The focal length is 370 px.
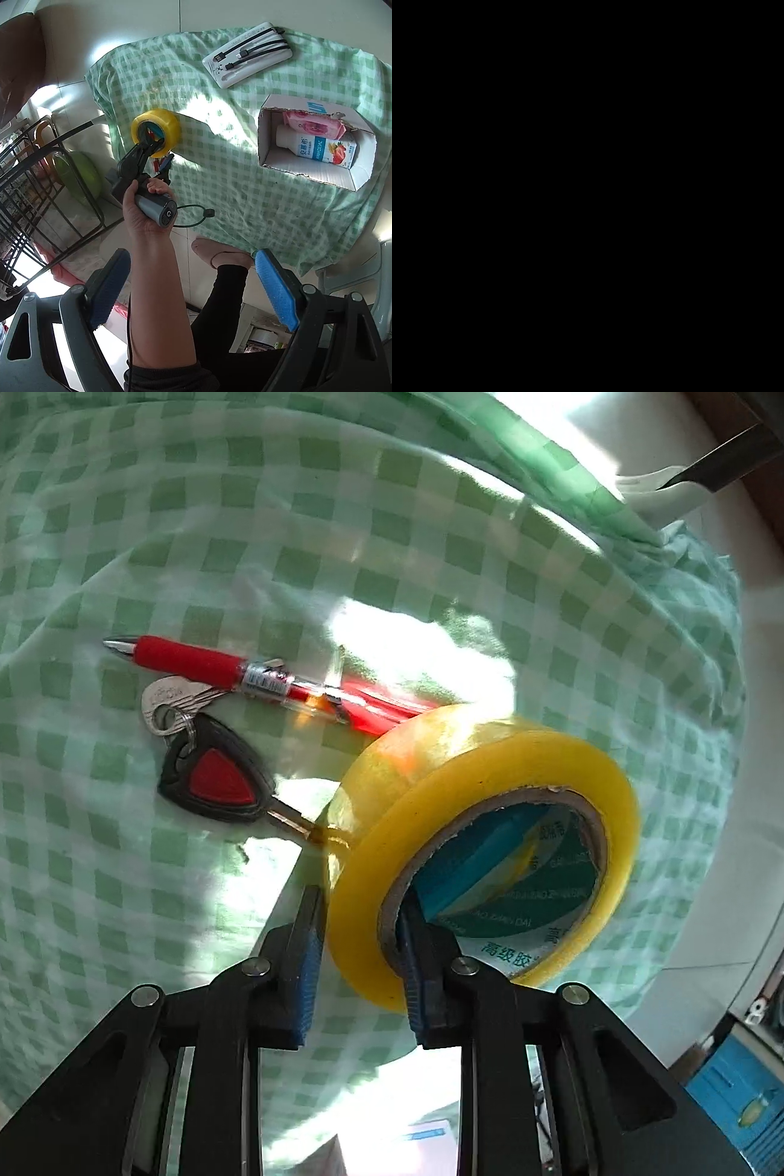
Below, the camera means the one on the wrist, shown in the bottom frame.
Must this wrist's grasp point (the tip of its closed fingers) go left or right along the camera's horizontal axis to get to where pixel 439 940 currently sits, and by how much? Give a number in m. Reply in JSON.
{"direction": "right", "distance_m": 0.024}

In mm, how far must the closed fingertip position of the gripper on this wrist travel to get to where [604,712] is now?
120

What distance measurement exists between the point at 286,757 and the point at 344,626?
42 mm

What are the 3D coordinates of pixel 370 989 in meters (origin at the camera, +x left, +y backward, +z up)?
(0.005, -0.096, -0.059)

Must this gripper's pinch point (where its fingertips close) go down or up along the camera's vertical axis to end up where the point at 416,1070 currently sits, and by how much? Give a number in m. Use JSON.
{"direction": "down", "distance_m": 0.102}

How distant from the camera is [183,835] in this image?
0.099 m

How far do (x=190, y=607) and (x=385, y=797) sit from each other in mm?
76

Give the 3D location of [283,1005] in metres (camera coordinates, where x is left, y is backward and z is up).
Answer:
(0.021, -0.063, -0.045)

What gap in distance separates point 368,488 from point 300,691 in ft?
0.227

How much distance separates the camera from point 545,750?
0.254 ft

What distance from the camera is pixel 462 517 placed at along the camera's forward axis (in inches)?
3.83

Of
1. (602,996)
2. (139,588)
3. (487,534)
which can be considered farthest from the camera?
(602,996)

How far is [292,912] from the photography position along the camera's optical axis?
0.114 metres

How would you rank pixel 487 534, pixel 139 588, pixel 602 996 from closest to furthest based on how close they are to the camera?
1. pixel 139 588
2. pixel 487 534
3. pixel 602 996

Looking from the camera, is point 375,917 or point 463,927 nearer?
point 375,917

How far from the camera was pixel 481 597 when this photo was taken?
0.353 feet

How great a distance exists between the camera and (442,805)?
0.253 ft

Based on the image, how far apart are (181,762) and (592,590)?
6.17 inches

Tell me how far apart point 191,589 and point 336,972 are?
0.447ft

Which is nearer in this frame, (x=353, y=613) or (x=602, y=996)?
(x=353, y=613)

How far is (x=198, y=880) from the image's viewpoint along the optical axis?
103 millimetres

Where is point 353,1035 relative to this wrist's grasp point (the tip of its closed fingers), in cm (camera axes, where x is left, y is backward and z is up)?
(0.2, -0.4, -6.6)

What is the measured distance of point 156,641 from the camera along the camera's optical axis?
84mm

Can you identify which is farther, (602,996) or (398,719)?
(602,996)

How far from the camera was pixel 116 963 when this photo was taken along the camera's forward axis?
9.9 cm

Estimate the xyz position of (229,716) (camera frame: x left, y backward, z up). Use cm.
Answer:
(4.5, -9.6, 1.9)

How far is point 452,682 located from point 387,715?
2.3 centimetres
